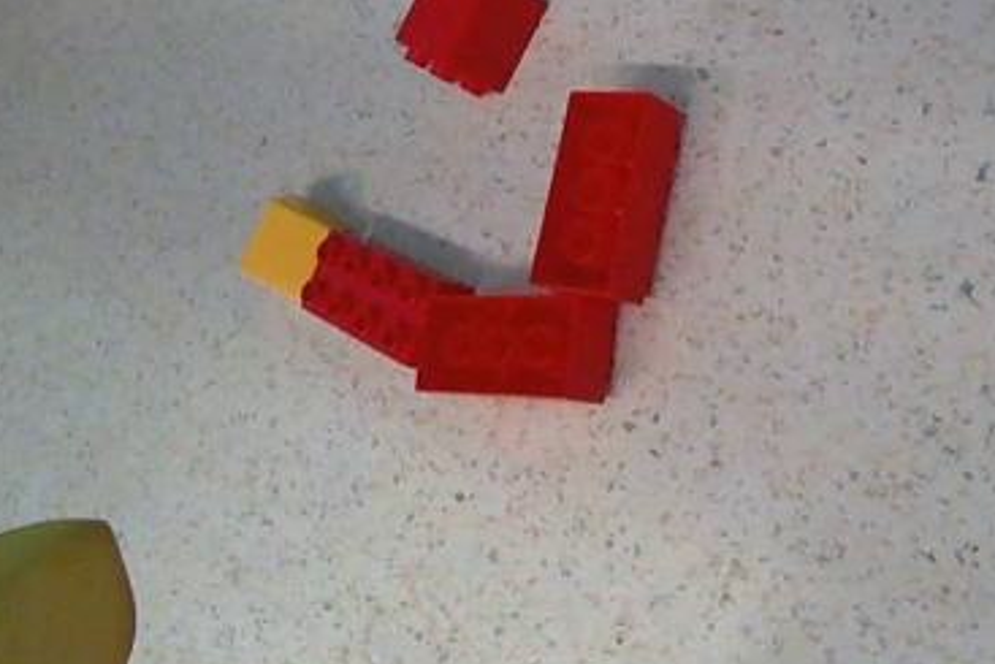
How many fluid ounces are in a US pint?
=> 16 US fluid ounces
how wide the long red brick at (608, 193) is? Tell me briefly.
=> It measures about 38 mm.
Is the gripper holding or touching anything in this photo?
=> No, it doesn't appear to be holding or touching anything.
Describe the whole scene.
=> Several red toy bricks and a yellow one lie on a pale, speckled surface. Most of them sit close together in a bent line, while another red brick is partly cut off at the top edge. A rounded olive-coloured object pokes in at the bottom left corner.
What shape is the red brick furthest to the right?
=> A rectangular block
